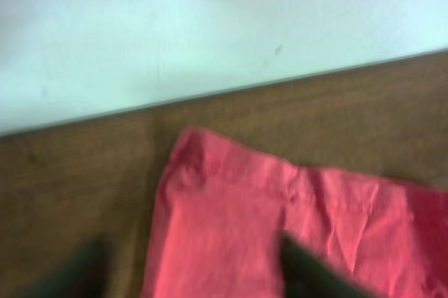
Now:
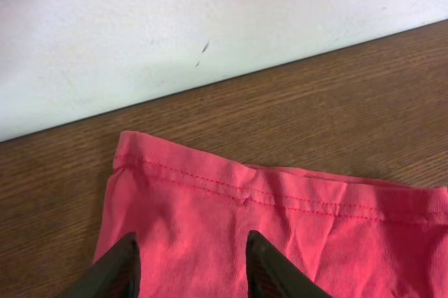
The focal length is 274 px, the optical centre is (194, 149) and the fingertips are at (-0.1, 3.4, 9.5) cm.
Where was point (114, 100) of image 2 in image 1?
[185, 90]
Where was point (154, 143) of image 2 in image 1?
[215, 141]
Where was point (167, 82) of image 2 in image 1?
[235, 78]
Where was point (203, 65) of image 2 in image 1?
[271, 65]
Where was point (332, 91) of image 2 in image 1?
[379, 100]
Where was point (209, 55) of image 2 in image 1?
[278, 58]
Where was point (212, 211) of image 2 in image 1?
[263, 206]
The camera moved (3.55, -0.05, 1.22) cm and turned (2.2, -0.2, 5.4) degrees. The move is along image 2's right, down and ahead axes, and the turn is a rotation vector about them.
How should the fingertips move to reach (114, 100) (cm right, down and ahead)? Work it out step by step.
Same point in image 1: (185, 90)
Lens distortion: small
With the camera's turn undone = (185, 90) rotated by (-2.2, 0.2, -5.4) degrees = (181, 102)
Disparity in x = 181 - 114 = 67 px
Pixels from centre = 181 - 194 = -13 px
Depth = (focal length * move right - pixels from centre * move ahead) / disparity = (274 * 3.55 - (-13) * 1.22) / 67 = (972.7 - (-15.86)) / 67 = 988.56 / 67 = 14.8 cm
Right of the camera = (x - centre x) * depth / focal length = (114 - 194) * 14.8 / 274 = -4.3 cm
Down from the camera = (y - centre y) * depth / focal length = (100 - 149) * 14.8 / 274 = -2.6 cm
Offset = (right, down, depth) - fingertips = (-4.3, -2.6, 14.8) - (-0.1, 3.4, 9.5) = (-4.2, -6.0, 5.3) cm
Would the fingertips close on that exact spot? no
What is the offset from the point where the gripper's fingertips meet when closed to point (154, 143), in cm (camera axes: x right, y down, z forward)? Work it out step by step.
Same point in image 1: (215, 141)
Lens distortion: small
With the camera's turn undone = (215, 141) rotated by (-2.2, 0.2, -5.4) degrees = (216, 150)
Disparity in x = 216 - 154 = 62 px
Pixels from centre = 216 - 194 = 22 px
Depth = (focal length * move right - pixels from centre * move ahead) / disparity = (274 * 3.55 - 22 * 1.22) / 62 = (972.7 - 26.84) / 62 = 945.86 / 62 = 15.3 cm
Right of the camera = (x - centre x) * depth / focal length = (154 - 194) * 15.3 / 274 = -2.2 cm
Down from the camera = (y - centre y) * depth / focal length = (143 - 149) * 15.3 / 274 = -0.3 cm
Offset = (right, down, depth) - fingertips = (-2.2, -0.3, 15.3) - (-0.1, 3.4, 9.5) = (-2.1, -3.7, 5.8) cm
Would the fingertips close on that exact spot? no
